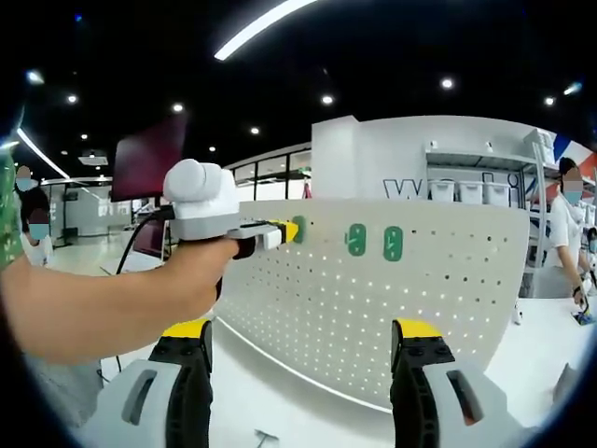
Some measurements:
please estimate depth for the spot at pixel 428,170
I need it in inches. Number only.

80.9

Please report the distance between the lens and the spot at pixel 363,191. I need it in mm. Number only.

2669

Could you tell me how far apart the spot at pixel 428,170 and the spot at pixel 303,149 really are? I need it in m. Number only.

2.600

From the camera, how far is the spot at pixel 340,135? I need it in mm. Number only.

2557

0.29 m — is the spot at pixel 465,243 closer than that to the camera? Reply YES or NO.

YES

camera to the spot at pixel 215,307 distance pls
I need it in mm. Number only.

572

